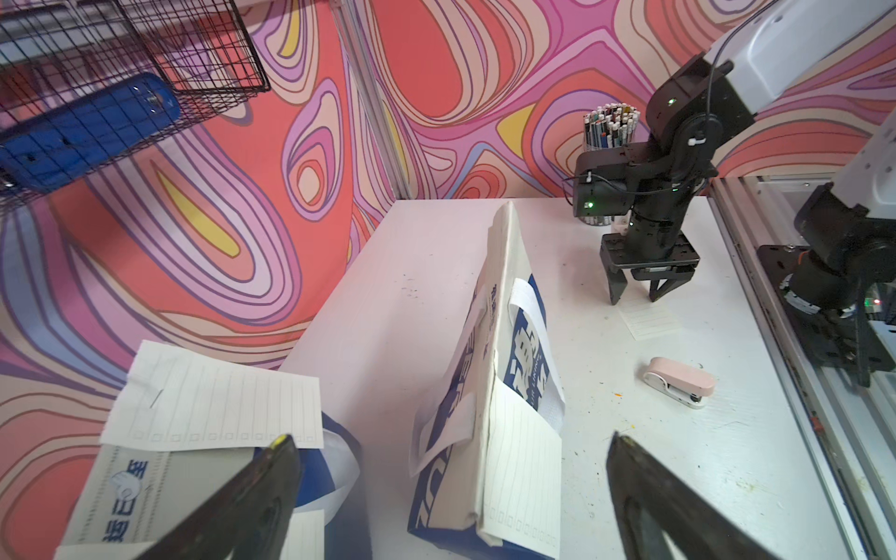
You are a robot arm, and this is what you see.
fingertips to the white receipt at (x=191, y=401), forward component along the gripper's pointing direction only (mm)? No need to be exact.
103
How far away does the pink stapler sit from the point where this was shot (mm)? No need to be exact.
372
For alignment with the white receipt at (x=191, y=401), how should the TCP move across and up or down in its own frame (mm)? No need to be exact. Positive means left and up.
+189, -93
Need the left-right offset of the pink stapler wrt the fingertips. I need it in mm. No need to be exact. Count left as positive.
-262
